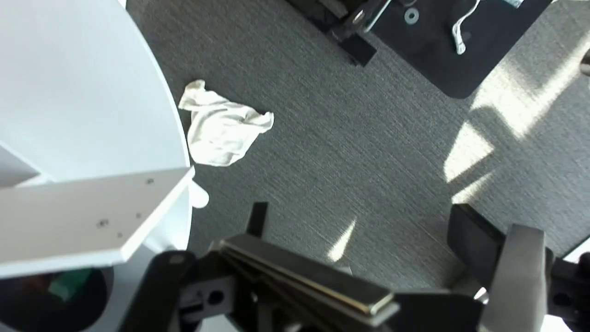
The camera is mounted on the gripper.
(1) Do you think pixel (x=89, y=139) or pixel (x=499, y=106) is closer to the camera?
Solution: Pixel (x=89, y=139).
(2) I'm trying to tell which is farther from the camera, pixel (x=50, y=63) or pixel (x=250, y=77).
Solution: Pixel (x=250, y=77).
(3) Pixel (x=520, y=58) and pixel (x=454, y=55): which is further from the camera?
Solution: Pixel (x=520, y=58).
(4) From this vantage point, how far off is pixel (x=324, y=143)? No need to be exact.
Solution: 1.3 m.
